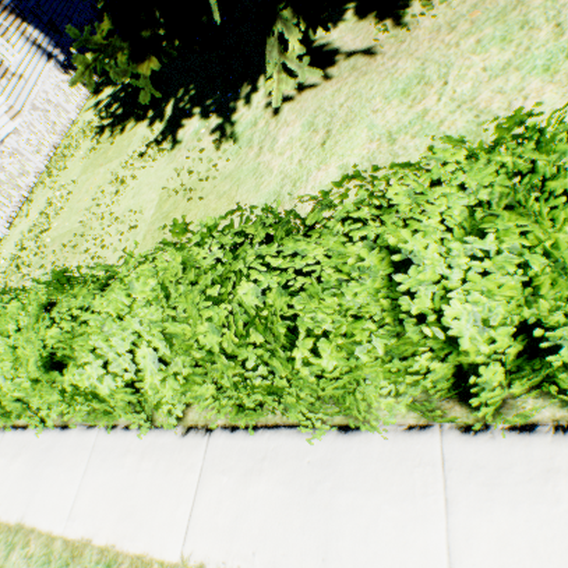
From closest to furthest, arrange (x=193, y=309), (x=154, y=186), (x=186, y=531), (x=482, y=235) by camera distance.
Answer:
(x=482, y=235)
(x=193, y=309)
(x=186, y=531)
(x=154, y=186)

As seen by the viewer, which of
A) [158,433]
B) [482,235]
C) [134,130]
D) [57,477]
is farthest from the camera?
[134,130]

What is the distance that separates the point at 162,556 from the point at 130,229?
5504 mm

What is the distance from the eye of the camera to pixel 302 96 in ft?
23.8

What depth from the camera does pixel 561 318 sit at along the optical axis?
2023 millimetres

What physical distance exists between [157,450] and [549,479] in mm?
3528

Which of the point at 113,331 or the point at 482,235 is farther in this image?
the point at 113,331

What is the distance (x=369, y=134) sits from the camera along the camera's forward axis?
5.80m

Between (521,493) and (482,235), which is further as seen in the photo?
(521,493)

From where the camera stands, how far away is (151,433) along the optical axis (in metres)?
4.86

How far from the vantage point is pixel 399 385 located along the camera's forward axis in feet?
9.88

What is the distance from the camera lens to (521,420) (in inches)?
111

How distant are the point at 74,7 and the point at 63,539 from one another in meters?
25.9

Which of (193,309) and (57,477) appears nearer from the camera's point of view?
(193,309)

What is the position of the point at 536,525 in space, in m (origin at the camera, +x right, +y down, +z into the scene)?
(1.50, 1.44, 2.80)

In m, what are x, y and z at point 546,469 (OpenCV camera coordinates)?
(1.63, 1.16, 2.92)

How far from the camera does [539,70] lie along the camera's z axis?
4854 millimetres

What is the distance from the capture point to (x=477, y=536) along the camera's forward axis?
2.92 m

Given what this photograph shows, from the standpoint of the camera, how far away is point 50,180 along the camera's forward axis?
39.9ft

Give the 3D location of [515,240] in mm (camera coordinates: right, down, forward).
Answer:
(975, -186, 1950)

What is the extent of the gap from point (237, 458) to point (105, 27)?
6.16 meters

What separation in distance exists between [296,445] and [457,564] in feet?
4.71

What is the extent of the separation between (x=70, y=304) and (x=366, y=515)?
2.95 m
